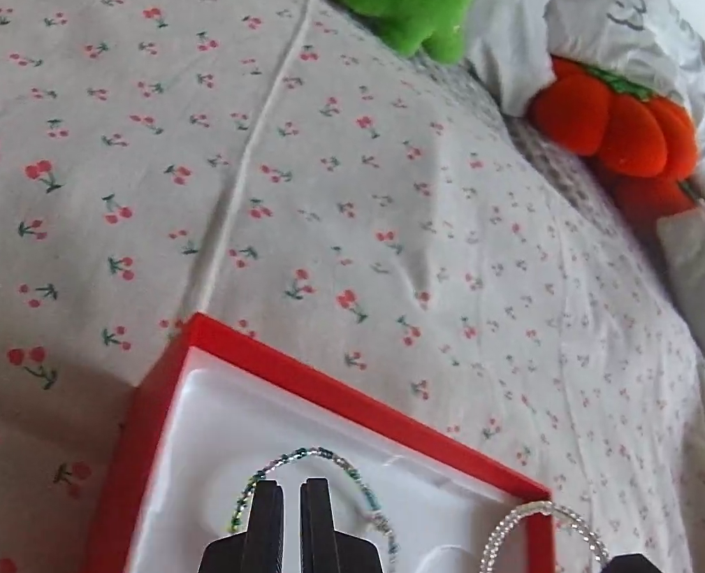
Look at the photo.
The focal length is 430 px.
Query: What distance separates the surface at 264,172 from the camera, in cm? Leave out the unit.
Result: 28.4
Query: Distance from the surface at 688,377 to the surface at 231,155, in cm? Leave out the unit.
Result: 57.8
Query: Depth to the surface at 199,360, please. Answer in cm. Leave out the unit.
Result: 14.9
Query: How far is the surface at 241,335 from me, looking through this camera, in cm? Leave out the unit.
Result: 14.9
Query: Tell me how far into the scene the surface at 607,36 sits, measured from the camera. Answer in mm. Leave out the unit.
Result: 739
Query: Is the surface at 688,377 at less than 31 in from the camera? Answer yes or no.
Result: yes
